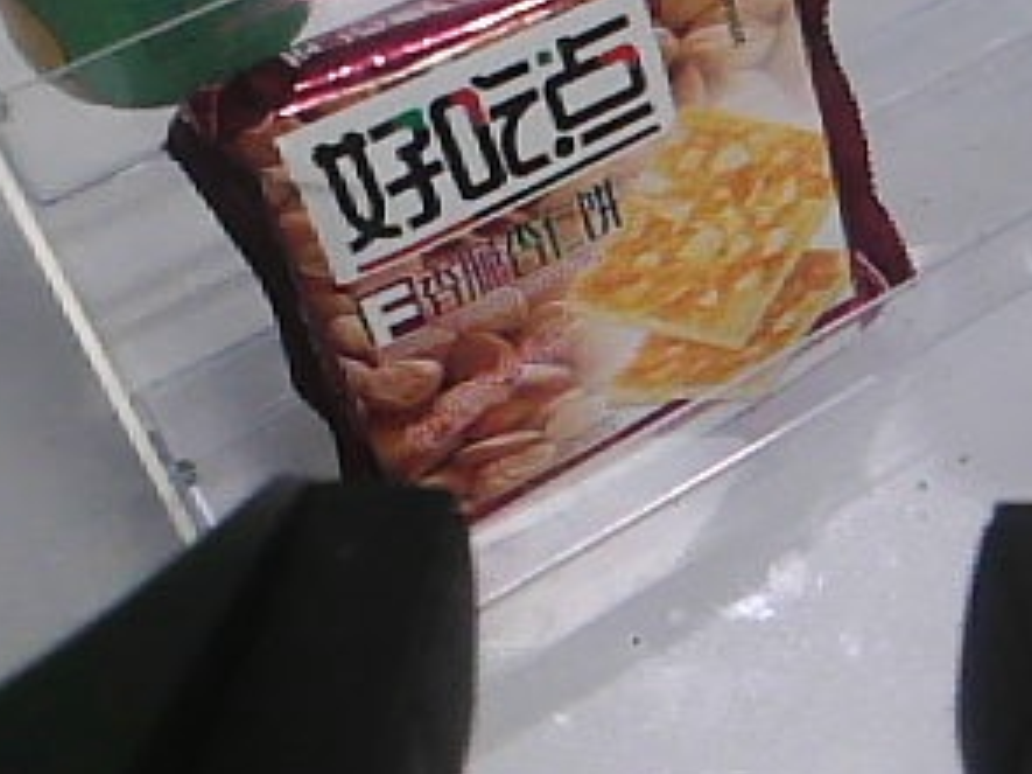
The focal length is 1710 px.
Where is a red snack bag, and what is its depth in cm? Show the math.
Pixel: (543, 204)
Endpoints: (279, 332), (840, 76)
Size in pixels = √((840 - 279)² + (332 - 76)²) = 617 px
Physical size ≈ 13.7 cm
Distance from the camera = focal length × physical size / size in pixels = 1710 × 13.7 / 617 = 38.0 cm
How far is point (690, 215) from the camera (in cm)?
38.0
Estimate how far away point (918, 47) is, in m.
0.514
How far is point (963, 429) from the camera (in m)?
0.424
